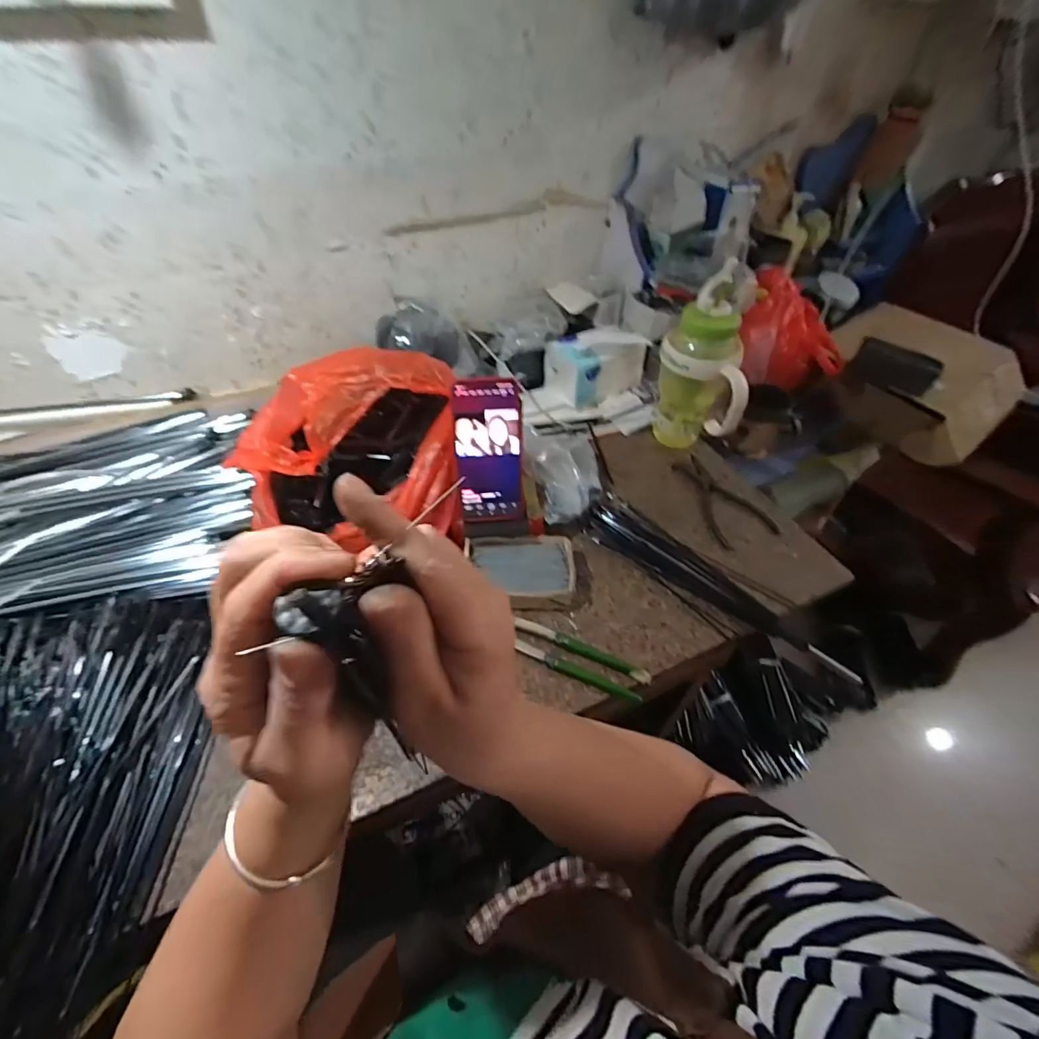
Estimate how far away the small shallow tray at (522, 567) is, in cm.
59.2
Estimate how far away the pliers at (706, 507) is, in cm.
71.0
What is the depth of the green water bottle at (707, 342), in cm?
68.8
